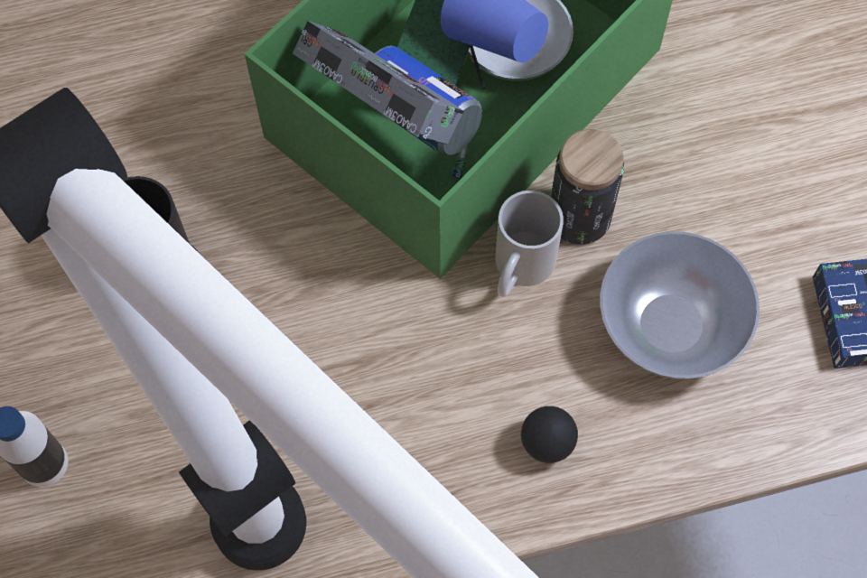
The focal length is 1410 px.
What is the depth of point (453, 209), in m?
1.380
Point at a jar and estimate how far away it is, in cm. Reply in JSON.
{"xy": [587, 184], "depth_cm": 138.6}
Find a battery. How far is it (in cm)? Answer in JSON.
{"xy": [460, 163], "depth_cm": 153.6}
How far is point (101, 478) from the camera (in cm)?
141.3
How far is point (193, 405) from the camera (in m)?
1.095
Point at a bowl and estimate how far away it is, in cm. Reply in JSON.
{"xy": [679, 305], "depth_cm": 147.9}
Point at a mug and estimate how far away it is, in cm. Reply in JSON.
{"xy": [527, 228], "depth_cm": 150.6}
